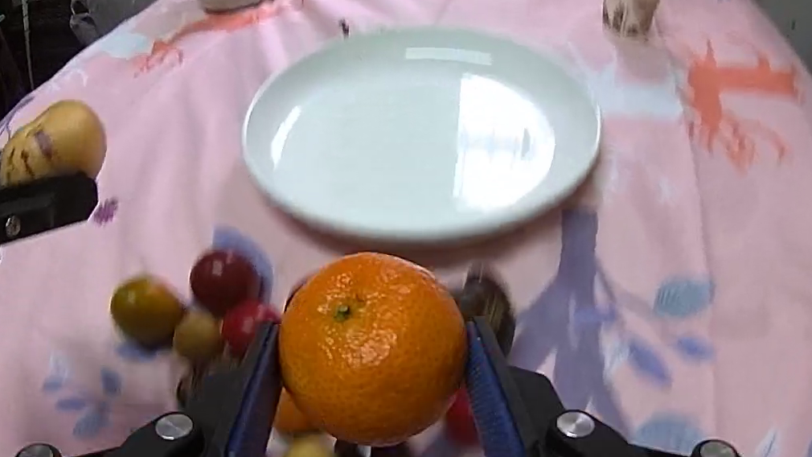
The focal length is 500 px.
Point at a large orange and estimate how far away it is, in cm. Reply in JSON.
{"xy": [372, 343], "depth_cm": 9.9}
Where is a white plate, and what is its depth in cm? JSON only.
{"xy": [403, 136], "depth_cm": 36.4}
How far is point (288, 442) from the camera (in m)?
0.21
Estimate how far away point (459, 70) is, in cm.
41.2
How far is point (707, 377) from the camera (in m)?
0.20
